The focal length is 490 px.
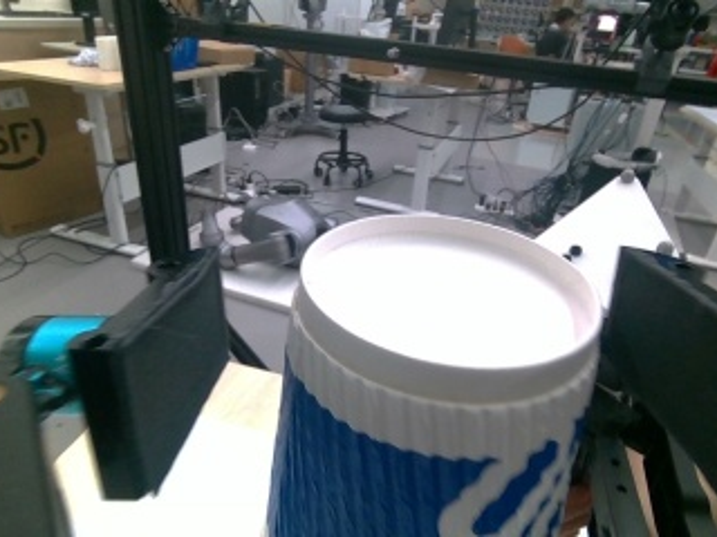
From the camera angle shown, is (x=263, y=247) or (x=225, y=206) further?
(x=225, y=206)

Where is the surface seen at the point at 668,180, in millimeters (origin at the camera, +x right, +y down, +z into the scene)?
(1907, -544, 2915)

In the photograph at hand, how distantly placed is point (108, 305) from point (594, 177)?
7.805 feet

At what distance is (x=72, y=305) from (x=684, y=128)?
11.300 ft

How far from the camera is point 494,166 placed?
3377 millimetres

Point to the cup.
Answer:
(444, 379)

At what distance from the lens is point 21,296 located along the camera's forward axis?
181.6cm

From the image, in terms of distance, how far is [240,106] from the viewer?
12.945 feet

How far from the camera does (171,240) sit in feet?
4.345

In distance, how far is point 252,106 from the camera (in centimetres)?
401.5

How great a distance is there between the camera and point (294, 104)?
4.419 m

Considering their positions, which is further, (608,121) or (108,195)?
(608,121)

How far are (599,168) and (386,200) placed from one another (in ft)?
3.825

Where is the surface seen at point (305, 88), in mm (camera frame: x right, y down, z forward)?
(-475, -1636, 4419)

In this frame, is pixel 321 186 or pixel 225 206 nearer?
pixel 225 206

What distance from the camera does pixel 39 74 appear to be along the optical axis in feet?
5.895

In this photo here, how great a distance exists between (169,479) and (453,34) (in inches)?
110.03

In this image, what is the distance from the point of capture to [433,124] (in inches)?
108.83
